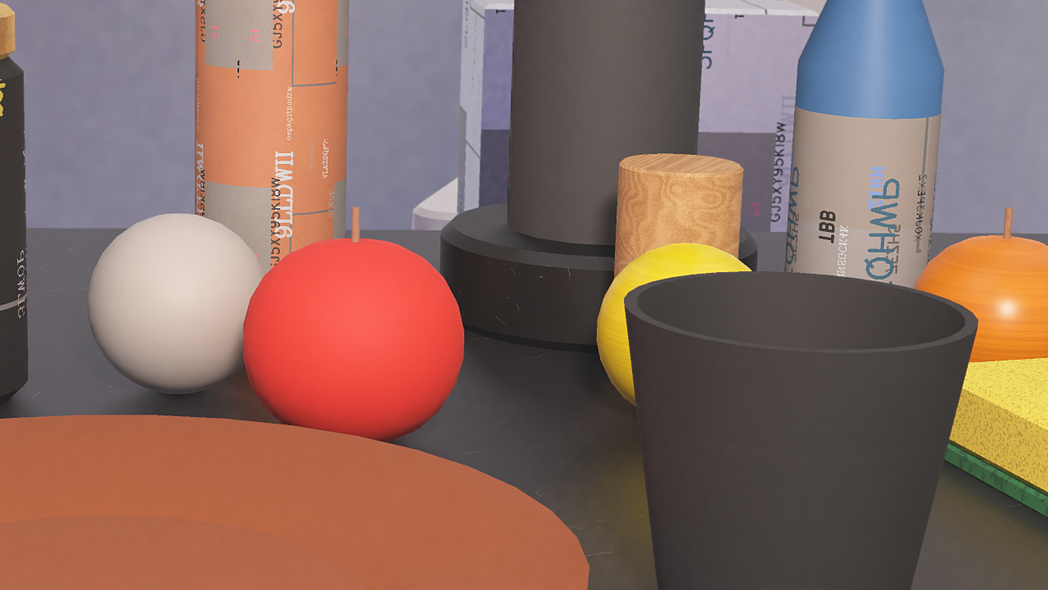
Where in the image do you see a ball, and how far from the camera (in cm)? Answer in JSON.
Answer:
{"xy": [173, 302], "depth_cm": 67.6}

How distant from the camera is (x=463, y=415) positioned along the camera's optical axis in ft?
2.279

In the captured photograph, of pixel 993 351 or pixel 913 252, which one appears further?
pixel 913 252

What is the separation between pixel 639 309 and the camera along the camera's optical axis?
0.508 metres

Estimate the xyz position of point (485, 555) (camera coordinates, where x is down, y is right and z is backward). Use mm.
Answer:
(63, -9, -530)

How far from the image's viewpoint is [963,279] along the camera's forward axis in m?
0.707

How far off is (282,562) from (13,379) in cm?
17.3

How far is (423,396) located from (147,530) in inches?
4.13

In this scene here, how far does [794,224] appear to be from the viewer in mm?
762

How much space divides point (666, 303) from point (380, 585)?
0.098 m

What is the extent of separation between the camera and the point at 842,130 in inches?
29.13

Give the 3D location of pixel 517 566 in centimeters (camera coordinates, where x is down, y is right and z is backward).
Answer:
(6.4, -0.2, -51.9)

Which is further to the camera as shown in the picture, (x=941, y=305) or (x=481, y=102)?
(x=481, y=102)

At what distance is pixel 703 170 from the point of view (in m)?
0.720

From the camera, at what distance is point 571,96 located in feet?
2.569

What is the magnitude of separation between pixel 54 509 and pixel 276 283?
0.334 ft

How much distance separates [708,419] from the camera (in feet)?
1.603

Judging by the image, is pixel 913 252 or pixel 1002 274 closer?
pixel 1002 274
